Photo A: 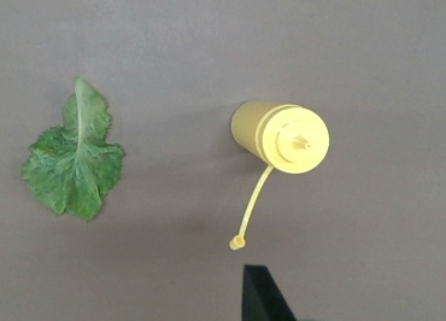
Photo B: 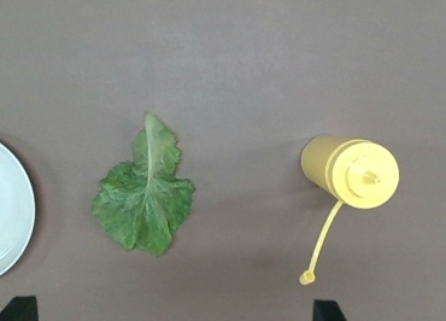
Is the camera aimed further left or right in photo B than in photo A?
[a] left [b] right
a
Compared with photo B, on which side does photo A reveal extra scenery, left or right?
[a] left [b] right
b
